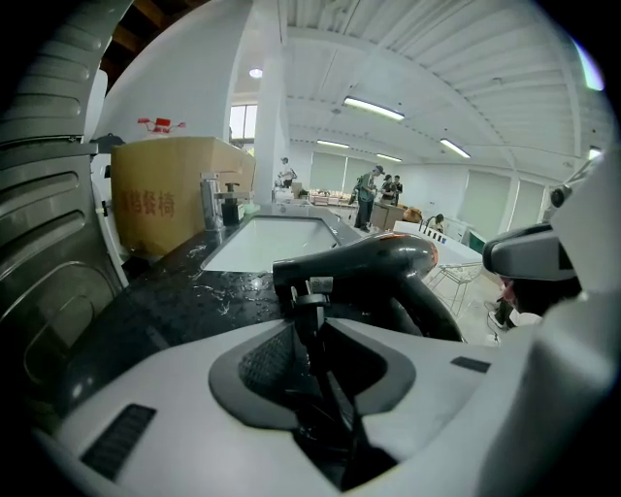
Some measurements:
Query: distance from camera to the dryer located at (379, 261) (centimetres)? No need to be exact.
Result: 16 centimetres.
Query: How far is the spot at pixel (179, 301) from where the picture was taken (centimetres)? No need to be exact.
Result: 15 centimetres.
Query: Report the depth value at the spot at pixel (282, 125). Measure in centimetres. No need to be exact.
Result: 325 centimetres.
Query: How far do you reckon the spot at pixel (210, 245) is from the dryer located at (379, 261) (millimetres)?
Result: 351 millimetres.
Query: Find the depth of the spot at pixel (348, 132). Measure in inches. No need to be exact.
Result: 144 inches.
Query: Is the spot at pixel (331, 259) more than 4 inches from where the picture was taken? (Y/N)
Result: Y.
